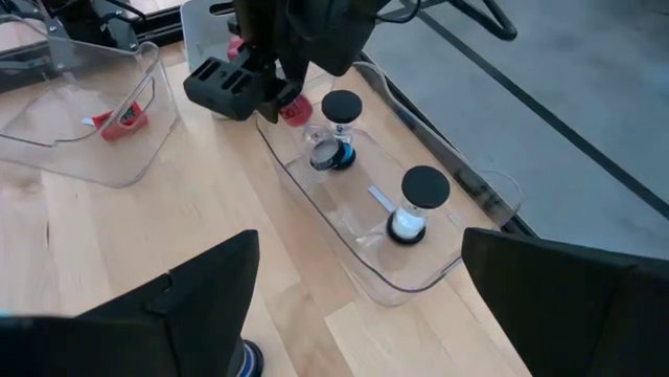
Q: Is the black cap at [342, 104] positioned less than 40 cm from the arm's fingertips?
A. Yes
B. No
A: A
